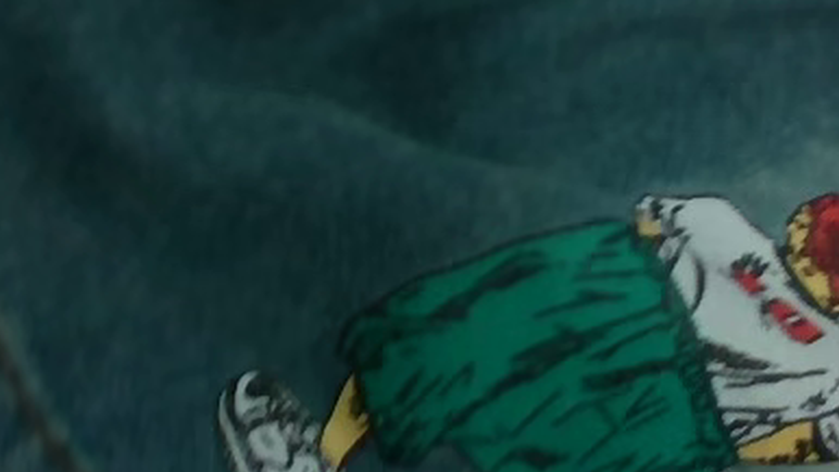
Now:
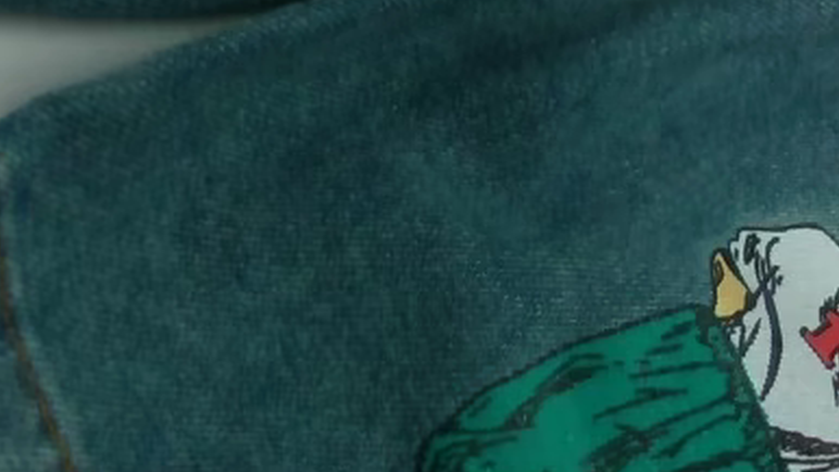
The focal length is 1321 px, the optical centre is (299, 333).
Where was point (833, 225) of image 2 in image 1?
[736, 196]
